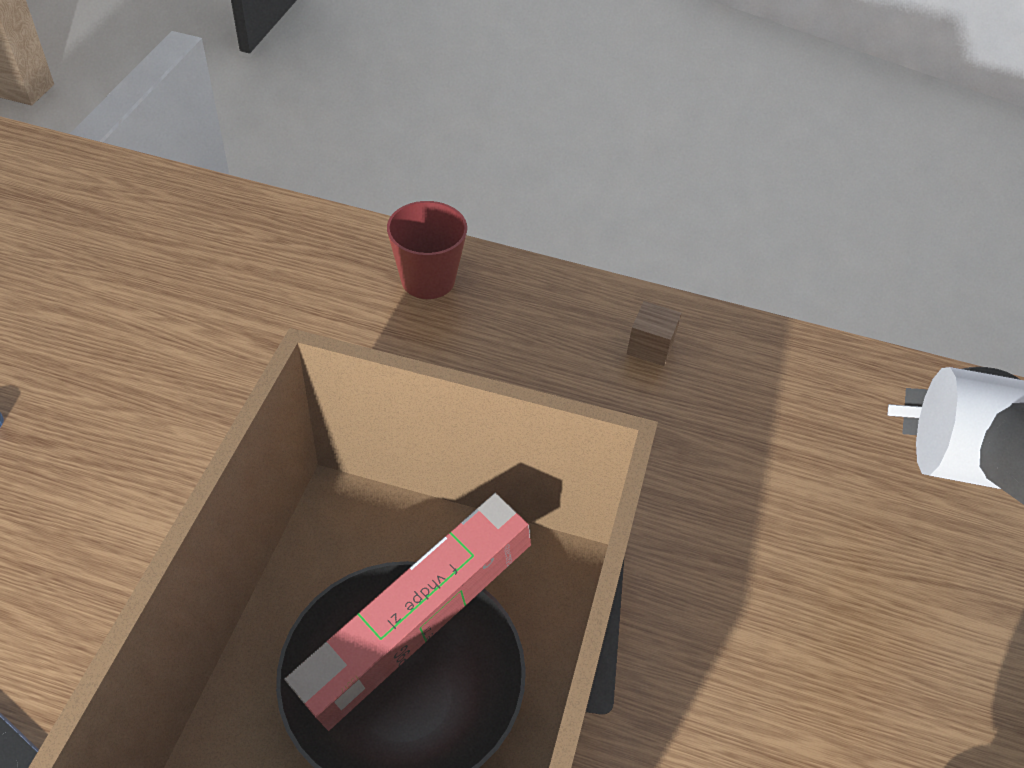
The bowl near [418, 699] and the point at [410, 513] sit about 17 cm from each other.
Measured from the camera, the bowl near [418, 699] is 80 cm away.
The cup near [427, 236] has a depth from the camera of 109 cm.
